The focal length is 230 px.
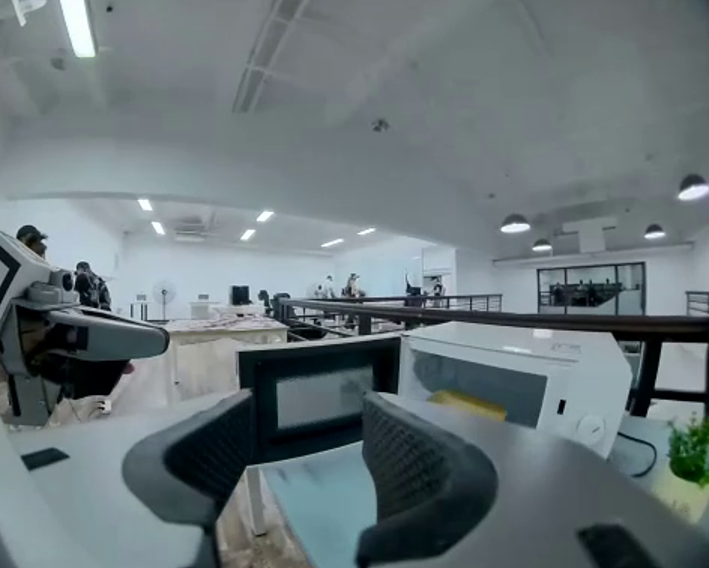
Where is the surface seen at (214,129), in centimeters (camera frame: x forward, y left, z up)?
(196.7, 153.6, 179.7)

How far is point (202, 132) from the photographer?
189.4 cm

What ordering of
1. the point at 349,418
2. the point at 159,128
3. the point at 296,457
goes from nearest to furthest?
the point at 296,457 < the point at 349,418 < the point at 159,128

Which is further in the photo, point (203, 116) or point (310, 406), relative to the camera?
point (203, 116)

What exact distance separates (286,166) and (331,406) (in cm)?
284.1

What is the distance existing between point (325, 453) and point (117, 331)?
448mm

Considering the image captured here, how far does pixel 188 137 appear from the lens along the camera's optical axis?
1813 mm

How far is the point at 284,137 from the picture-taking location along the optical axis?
2465mm

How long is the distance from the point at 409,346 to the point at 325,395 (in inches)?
8.08

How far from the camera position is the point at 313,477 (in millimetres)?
351

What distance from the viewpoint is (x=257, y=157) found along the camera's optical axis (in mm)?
2315

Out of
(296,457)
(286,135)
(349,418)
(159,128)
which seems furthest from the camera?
(286,135)

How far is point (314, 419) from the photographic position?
1.347 ft

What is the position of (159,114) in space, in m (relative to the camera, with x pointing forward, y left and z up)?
(1.571, 2.064, 1.926)

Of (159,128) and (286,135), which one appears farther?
(286,135)

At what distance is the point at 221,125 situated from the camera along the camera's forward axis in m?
2.01

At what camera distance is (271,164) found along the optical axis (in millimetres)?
2428

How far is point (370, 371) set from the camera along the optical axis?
0.47 metres

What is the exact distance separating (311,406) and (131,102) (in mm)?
3392

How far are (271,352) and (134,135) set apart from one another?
9.713 feet

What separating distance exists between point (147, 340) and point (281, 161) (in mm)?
2911

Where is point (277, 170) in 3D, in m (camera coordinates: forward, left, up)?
(2.485, 0.909, 1.405)
